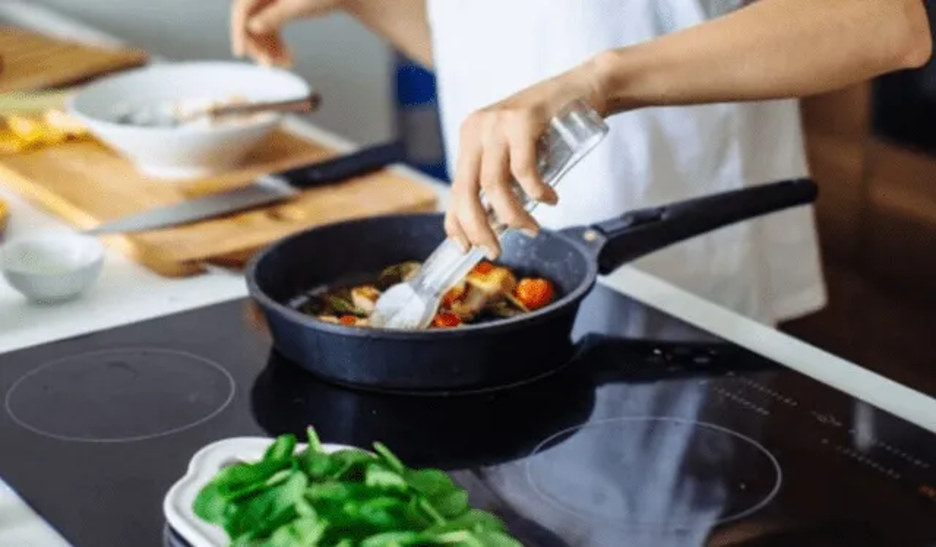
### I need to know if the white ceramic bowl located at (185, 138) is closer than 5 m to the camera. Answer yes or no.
yes

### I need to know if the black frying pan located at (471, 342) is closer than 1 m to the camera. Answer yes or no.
no

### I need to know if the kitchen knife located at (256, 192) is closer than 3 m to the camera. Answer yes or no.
yes

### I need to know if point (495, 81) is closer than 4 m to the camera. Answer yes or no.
yes

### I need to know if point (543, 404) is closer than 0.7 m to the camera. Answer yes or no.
no

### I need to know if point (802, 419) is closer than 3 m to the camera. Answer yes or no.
yes

